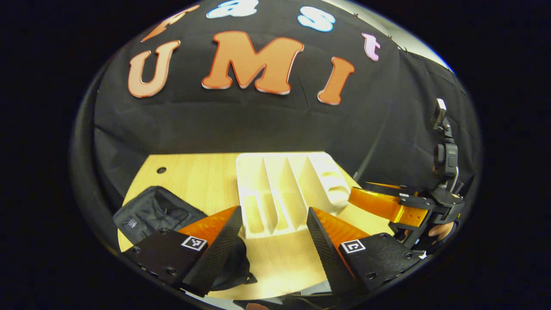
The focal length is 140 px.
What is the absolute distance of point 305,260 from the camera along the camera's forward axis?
0.972 ft

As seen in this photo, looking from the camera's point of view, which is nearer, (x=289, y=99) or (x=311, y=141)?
(x=289, y=99)

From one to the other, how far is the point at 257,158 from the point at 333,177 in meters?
0.257

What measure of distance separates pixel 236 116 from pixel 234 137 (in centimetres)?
12.9

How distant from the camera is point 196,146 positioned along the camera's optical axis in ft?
2.012

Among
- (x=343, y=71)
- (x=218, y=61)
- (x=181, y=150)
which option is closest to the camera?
(x=218, y=61)

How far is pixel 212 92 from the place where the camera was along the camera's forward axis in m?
0.443

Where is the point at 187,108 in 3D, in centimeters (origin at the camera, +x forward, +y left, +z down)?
(46.0, 36.9, -24.3)

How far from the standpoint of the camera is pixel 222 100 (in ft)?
1.592

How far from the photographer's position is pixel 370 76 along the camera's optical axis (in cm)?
47.8

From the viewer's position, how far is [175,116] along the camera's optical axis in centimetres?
46.3

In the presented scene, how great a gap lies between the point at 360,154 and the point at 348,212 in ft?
2.297

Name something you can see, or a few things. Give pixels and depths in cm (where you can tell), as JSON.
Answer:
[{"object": "white bookshelf", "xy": [284, 189]}, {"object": "black schoolbag", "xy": [155, 211]}, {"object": "wooden table", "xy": [198, 185], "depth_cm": 48.0}]

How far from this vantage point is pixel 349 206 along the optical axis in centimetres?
50.8

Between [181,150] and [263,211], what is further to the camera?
[181,150]

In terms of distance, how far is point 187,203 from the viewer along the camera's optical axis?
0.349 metres

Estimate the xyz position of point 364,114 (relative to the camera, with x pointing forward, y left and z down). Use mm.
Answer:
(677, -556, -314)

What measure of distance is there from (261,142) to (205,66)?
1.634 feet
